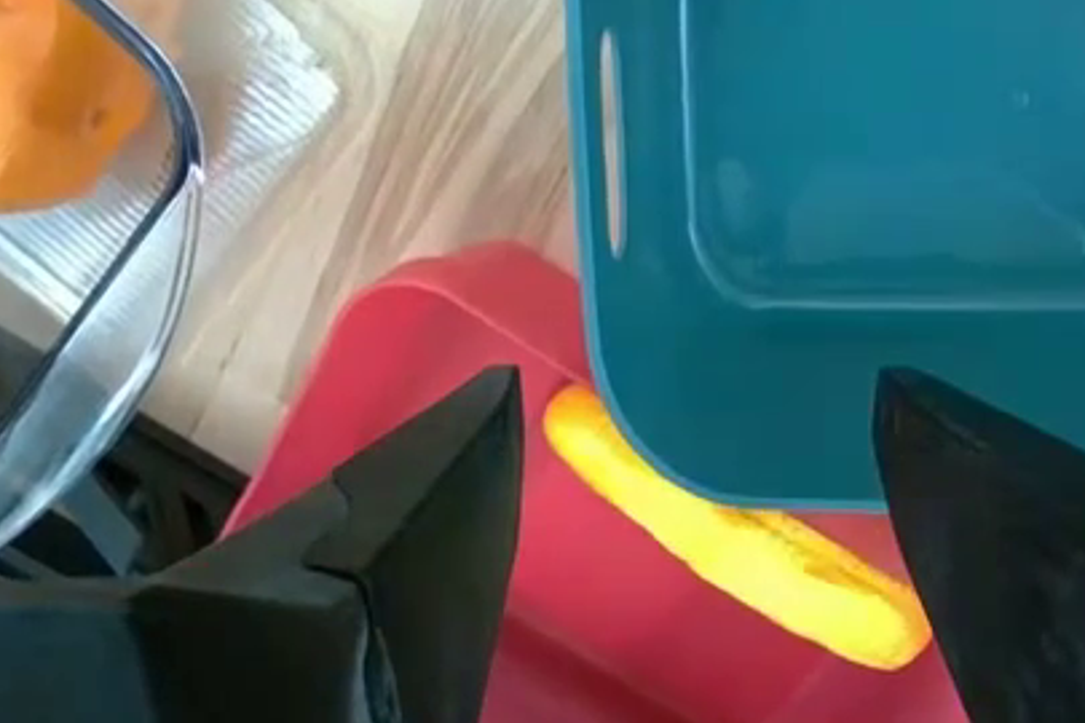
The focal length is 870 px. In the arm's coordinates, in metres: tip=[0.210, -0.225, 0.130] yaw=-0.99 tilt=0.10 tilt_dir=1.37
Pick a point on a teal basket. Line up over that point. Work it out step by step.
Teal basket: at (1014, 145)
Where the gripper would land: (692, 193)
Offset right in the picture ≈ 0.086 m
Offset up in the picture ≈ 0.014 m
Picture right, in the arm's axes = (cos(yaw), sin(yaw)) = (cos(-0.99), sin(-0.99)) = (0.549, -0.836)
Picture up, in the arm's axes = (-sin(yaw), cos(yaw)) = (0.836, 0.549)
Move = offset right × picture right + offset up × picture up = 0.086 × (0.549, -0.836) + 0.014 × (0.836, 0.549) = (0.059, -0.064) m
Target = tip + move = (0.210, -0.225) + (0.059, -0.064) = (0.269, -0.289) m
Distance to move = √(0.059² + (-0.064)²) = 0.087 m
Lined up already (within 0.02 m)? 0.087 ≥ 0.02, so no
